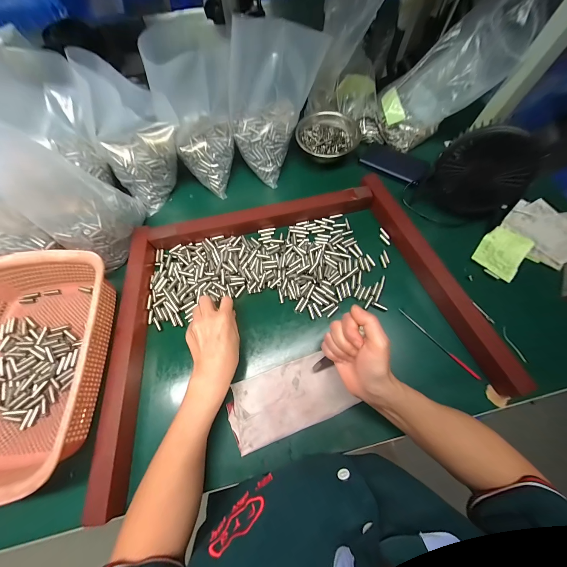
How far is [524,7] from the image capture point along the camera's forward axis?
0.387 m

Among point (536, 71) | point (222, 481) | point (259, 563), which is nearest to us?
point (259, 563)

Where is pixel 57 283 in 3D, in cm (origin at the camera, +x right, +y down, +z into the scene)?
(-38.0, 0.0, 40.4)

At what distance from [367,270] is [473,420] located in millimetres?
237

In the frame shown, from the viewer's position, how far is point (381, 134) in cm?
50.9

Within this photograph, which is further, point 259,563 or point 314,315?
point 314,315

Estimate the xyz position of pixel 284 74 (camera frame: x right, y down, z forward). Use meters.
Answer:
(0.002, -0.342, 0.393)

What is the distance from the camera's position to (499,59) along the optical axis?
380 millimetres

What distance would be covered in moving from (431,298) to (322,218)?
230 millimetres

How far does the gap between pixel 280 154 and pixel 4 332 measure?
1.807 feet

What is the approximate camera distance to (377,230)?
0.443 meters

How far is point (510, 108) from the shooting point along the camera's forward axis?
15.64 inches

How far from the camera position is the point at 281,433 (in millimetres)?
314

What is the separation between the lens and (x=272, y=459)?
1.013 feet

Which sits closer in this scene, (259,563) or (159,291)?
(259,563)

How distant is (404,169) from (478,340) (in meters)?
0.362

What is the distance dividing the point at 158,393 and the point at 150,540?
17.3 cm

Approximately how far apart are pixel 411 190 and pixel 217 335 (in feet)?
1.488

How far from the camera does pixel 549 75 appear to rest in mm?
1148

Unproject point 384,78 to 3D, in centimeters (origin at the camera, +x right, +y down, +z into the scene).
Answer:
(25.7, -52.2, 61.0)

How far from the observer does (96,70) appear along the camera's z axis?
34.9 cm

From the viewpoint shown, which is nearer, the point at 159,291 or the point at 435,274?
the point at 435,274

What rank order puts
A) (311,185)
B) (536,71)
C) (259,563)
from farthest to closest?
(311,185), (536,71), (259,563)
